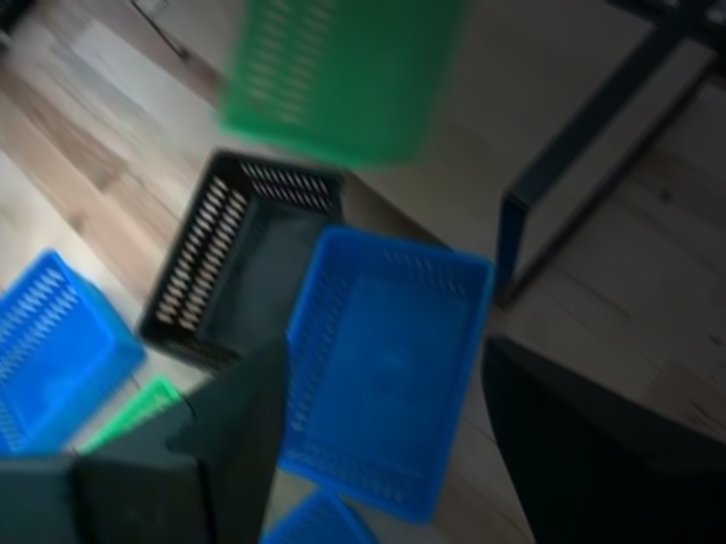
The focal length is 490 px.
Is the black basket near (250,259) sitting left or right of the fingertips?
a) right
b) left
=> b)
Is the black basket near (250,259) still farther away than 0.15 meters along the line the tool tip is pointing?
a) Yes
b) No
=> a)
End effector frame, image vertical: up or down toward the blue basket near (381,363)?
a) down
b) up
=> a)
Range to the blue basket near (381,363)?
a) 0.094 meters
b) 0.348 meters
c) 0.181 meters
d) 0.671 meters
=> b)
